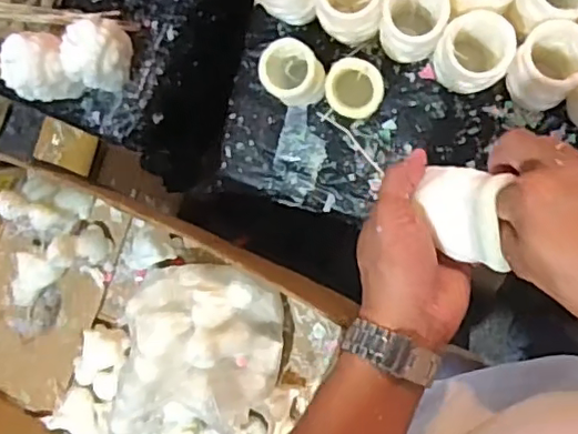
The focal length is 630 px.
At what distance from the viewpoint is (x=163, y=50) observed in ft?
2.324

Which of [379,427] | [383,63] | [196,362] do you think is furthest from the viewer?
[196,362]

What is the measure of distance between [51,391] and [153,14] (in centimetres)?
51.5

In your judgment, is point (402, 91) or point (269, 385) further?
point (269, 385)

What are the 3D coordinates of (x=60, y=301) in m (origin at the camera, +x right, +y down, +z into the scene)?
(-0.295, 0.105, 0.890)

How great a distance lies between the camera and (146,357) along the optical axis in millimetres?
752

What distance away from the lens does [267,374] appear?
771 millimetres

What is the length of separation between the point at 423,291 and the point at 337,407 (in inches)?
3.61

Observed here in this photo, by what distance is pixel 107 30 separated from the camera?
0.628 metres

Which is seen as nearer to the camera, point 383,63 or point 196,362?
point 383,63

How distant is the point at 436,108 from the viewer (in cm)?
64.7

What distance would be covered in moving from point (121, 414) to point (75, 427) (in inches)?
5.29

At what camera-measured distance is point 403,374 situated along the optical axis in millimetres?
410

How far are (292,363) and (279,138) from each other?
29.5 centimetres

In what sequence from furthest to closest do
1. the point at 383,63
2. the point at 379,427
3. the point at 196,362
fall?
the point at 196,362, the point at 383,63, the point at 379,427

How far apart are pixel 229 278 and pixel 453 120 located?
12.46 inches

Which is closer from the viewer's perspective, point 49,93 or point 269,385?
point 49,93

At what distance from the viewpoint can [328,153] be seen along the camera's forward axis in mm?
672

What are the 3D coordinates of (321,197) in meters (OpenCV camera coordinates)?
(0.035, -0.022, 0.675)

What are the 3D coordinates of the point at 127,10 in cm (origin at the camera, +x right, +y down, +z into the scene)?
(-18.0, -23.2, 71.0)

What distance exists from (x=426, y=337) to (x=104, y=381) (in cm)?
57.0

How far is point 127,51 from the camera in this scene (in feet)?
2.260

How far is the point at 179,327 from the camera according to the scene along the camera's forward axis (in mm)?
750
